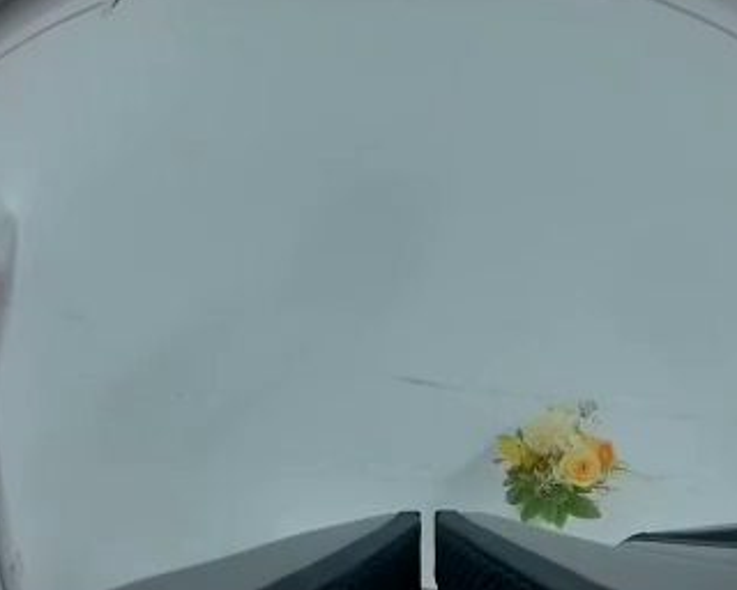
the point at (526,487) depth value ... 33.3 centimetres
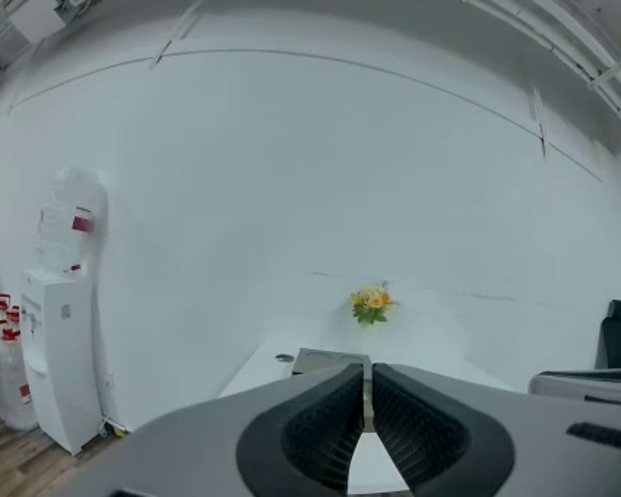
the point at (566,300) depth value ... 73.6 centimetres
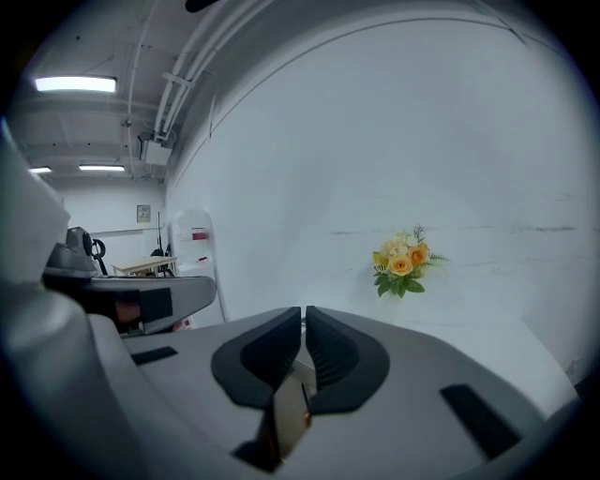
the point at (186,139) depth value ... 175.0 centimetres
